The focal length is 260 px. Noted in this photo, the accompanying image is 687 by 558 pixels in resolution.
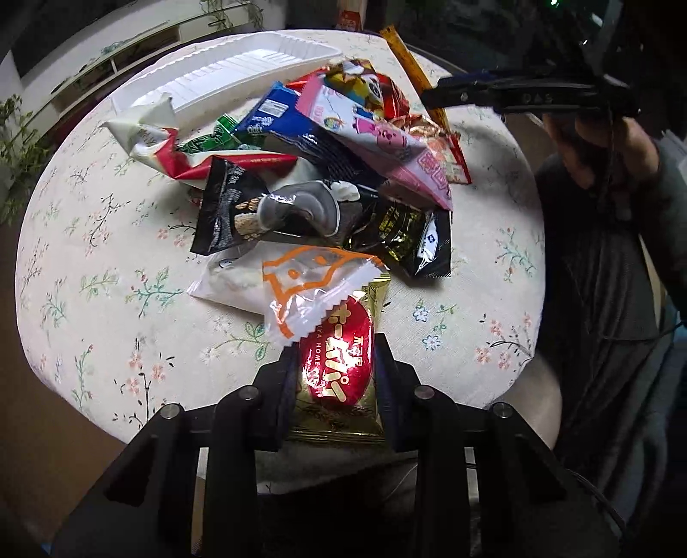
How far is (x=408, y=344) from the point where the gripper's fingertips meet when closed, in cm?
3.8

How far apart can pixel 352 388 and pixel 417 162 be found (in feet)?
0.40

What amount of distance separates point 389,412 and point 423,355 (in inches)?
2.43

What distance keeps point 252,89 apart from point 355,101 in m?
0.14

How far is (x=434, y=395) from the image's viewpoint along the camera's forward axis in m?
0.07

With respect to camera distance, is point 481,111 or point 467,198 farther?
point 481,111

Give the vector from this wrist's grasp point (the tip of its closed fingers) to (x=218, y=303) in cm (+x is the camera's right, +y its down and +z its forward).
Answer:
(-6.4, -1.9, 0.5)

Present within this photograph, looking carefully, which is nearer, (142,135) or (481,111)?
(142,135)

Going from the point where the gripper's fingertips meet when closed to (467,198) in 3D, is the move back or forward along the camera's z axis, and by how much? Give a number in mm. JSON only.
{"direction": "forward", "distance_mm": 50}

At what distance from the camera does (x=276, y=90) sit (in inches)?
6.32

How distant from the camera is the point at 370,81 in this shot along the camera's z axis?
148 millimetres

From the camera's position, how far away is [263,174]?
0.13m

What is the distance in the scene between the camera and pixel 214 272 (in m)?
0.12

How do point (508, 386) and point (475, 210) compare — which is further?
point (475, 210)

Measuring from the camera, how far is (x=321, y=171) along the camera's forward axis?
0.14 meters

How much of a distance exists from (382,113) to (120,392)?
248 mm

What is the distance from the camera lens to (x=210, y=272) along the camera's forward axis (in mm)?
127

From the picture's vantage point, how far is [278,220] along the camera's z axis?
0.12m

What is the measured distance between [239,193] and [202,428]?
0.10 meters

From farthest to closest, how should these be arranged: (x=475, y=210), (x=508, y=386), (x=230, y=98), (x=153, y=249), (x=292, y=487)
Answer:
1. (x=230, y=98)
2. (x=475, y=210)
3. (x=153, y=249)
4. (x=508, y=386)
5. (x=292, y=487)

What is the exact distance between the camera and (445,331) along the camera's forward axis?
13.4 cm

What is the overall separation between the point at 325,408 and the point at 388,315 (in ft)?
0.20

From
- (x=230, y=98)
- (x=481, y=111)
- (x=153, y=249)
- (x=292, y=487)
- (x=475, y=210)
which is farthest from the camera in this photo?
(x=481, y=111)

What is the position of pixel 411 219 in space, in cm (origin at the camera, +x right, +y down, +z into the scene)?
(3.9, -2.8, 13.0)

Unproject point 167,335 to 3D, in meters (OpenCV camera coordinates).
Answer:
(-0.094, 0.034, 0.124)

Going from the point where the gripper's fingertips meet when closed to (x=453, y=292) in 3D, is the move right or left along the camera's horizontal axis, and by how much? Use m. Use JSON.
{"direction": "right", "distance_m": 0.069}

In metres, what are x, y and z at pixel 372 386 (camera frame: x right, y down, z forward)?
(0.015, 0.045, 0.100)
